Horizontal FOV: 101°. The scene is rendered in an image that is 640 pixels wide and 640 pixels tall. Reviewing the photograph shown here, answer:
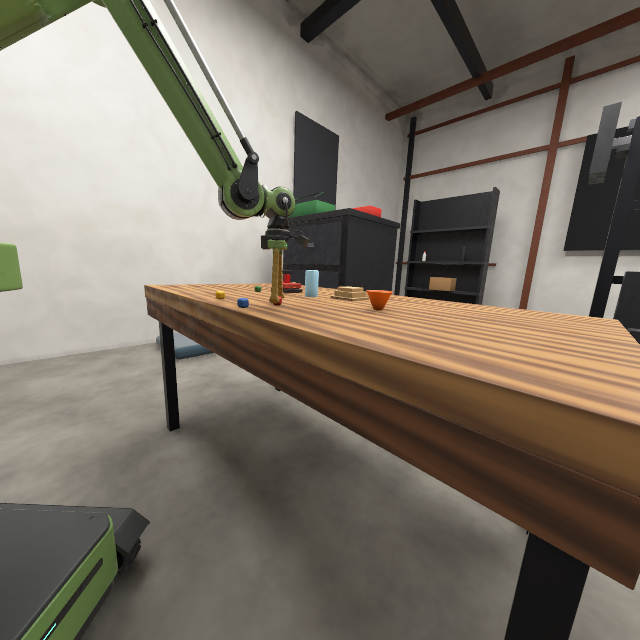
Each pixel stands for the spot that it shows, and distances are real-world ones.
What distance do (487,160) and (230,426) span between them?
584.2cm

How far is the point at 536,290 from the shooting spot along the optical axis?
174.60 inches

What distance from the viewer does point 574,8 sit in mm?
3295

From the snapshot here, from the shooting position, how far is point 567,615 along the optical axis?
11.29 inches

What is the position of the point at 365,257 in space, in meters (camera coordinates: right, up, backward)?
(0.477, 0.655, -2.760)

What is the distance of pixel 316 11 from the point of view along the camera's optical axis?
3333 mm

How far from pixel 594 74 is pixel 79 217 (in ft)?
21.813

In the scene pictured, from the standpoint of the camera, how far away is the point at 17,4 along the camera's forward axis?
42.7 centimetres

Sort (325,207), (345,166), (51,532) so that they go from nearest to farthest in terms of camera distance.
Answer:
1. (51,532)
2. (325,207)
3. (345,166)

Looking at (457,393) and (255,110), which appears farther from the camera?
(255,110)

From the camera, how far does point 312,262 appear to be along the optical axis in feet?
9.261

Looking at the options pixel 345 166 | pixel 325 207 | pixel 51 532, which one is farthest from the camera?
pixel 345 166

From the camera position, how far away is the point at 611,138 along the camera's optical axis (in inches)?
82.39

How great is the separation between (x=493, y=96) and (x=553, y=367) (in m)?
6.373

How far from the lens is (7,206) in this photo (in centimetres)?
203.7

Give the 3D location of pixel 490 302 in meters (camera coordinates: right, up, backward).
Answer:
(3.188, 0.327, -4.921)

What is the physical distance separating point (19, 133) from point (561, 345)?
3.470 m

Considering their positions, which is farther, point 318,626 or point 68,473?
point 68,473

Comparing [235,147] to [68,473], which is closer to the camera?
[68,473]

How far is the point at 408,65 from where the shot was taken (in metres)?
4.311

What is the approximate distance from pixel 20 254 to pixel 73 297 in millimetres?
455

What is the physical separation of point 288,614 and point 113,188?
324.9cm

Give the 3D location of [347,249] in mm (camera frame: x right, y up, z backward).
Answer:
(265, 679, -2534)
